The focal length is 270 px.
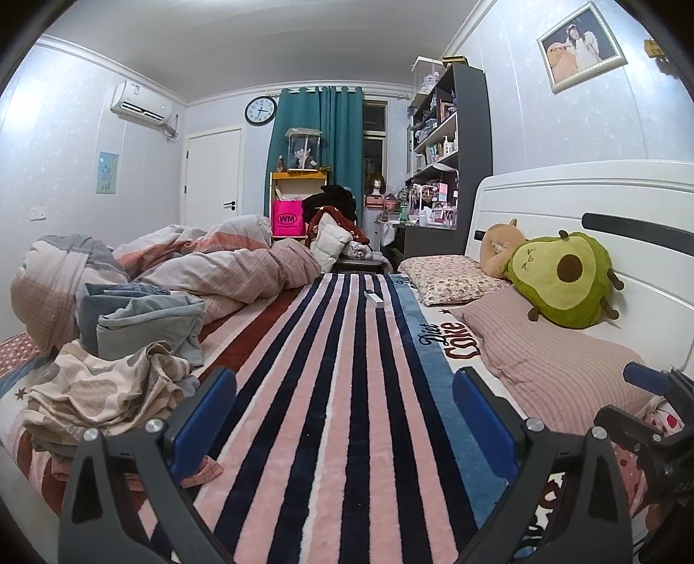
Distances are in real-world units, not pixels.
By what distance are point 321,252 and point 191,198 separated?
2272 millimetres

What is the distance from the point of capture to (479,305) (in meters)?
0.760

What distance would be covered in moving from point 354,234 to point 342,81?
212.2 centimetres

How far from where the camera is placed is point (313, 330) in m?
0.772

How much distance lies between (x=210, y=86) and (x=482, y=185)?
3355mm

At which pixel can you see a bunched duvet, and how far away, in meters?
[208, 269], 0.743 meters

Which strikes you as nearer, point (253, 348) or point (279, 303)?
point (253, 348)

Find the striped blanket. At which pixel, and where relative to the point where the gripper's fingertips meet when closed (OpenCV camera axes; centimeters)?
(347, 369), offset (0.7, 13.7, 44.3)

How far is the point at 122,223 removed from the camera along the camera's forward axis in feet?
6.436

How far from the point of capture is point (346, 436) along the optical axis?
14.60 inches

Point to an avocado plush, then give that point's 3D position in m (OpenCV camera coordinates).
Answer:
[564,278], at (0.608, -0.037, 0.548)

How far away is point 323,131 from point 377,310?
2619mm

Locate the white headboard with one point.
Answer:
[564, 195]

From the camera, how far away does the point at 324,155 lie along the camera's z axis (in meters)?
2.775

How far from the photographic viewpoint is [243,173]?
2927mm

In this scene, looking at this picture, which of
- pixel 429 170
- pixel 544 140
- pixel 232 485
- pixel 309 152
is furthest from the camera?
pixel 309 152

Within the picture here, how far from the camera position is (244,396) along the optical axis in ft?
1.469

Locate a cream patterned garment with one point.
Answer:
(100, 391)

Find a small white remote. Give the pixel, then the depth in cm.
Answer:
[374, 298], 101.4 cm

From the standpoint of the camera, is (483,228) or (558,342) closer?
(558,342)

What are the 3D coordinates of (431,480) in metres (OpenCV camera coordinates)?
(0.117, 0.254, 0.277)

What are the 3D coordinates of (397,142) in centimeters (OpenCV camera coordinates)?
(64.0, -180.7, 281.4)

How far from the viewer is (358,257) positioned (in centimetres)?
214.3
